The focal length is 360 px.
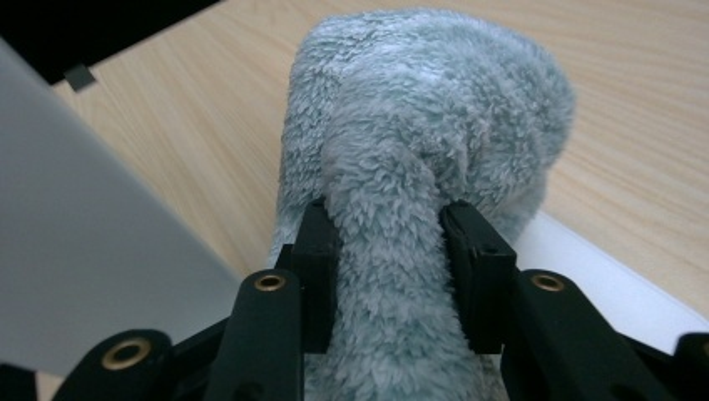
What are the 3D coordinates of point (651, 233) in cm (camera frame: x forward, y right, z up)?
(15.4, 12.8, -1.4)

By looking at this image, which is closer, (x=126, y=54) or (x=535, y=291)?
(x=535, y=291)

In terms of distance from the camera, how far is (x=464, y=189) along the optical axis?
0.091 m

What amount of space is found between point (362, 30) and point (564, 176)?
0.134m

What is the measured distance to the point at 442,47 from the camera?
8.9cm

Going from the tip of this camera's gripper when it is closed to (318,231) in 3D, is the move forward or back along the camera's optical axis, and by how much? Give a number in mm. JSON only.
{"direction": "back", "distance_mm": 34}

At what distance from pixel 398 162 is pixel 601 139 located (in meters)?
0.163

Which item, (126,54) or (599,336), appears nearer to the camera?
(599,336)

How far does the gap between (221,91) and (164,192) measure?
99 millimetres

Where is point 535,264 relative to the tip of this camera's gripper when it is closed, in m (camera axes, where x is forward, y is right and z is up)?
(0.040, 0.068, -0.019)

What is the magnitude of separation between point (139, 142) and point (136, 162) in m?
0.021

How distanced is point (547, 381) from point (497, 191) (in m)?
0.055

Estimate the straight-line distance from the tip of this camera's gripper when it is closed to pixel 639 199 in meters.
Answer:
0.132

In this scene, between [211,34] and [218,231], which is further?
[211,34]

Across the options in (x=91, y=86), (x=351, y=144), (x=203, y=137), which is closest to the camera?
(x=351, y=144)

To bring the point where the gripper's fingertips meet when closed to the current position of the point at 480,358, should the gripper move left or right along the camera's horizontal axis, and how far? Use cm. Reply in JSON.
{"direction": "right", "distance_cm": 1.8}

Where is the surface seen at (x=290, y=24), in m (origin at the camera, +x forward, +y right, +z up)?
(0.325, -0.056, 0.160)

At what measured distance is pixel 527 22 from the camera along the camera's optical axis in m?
0.258

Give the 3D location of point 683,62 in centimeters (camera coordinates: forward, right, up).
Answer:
(20.7, 19.0, 8.0)

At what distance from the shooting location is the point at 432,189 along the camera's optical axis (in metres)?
0.084

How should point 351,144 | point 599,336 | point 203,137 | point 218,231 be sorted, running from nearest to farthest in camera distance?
point 599,336 → point 351,144 → point 218,231 → point 203,137

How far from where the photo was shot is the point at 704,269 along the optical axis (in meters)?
0.142

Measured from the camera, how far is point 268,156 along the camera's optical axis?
9.02 inches

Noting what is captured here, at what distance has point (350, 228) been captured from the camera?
7.9 cm

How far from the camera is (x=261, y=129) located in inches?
9.67

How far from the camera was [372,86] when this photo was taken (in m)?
0.085

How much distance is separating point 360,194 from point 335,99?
3.1 centimetres
